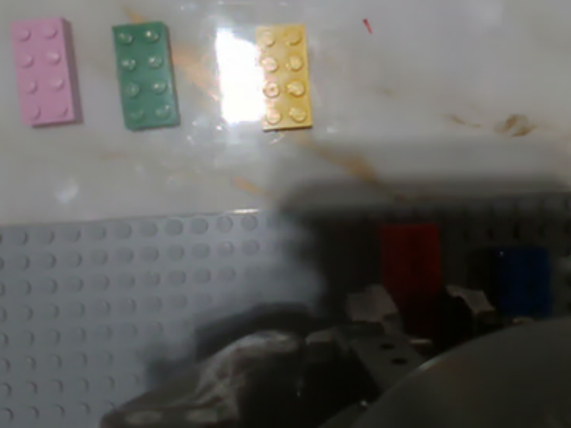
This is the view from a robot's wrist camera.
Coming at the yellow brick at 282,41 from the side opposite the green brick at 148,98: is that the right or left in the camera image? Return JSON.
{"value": "right"}

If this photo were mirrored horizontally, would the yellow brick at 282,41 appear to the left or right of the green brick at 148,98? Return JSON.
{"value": "left"}

